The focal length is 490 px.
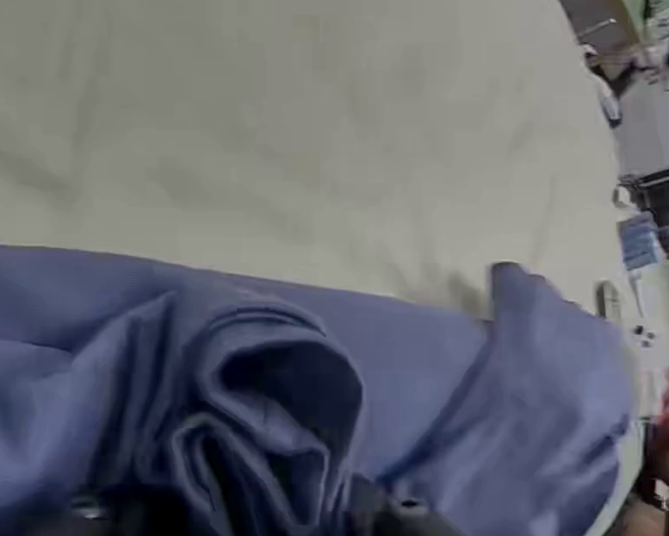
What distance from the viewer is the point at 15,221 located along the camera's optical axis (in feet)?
0.324

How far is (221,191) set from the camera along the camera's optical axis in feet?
0.487

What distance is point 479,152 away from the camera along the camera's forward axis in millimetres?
312

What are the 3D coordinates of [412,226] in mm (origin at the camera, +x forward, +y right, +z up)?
(227, 37, 19)

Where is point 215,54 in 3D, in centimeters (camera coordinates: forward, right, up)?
(15.7, -3.9, 7.5)

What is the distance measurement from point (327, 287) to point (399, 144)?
0.333 feet

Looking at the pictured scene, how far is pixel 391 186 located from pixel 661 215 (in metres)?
6.937

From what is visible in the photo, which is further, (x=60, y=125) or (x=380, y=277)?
(x=380, y=277)

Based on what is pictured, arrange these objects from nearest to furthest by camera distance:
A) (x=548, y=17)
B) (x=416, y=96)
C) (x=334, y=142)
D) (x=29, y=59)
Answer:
(x=29, y=59), (x=334, y=142), (x=416, y=96), (x=548, y=17)

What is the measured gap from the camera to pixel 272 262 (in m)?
0.158

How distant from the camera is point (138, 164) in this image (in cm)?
12.8

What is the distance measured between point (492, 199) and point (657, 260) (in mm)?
576

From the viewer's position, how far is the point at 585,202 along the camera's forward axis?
21.47 inches

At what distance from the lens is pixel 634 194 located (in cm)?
498.3

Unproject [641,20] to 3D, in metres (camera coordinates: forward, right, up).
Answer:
(3.273, 2.623, 1.968)

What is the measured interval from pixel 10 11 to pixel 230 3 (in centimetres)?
8.7

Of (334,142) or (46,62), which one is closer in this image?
(46,62)

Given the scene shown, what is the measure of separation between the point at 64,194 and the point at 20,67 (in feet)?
0.126

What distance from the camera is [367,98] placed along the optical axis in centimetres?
22.2

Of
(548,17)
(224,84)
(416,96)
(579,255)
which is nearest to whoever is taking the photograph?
(224,84)

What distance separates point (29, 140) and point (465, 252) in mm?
218

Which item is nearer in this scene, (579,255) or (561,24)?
(579,255)

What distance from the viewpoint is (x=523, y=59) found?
473 mm
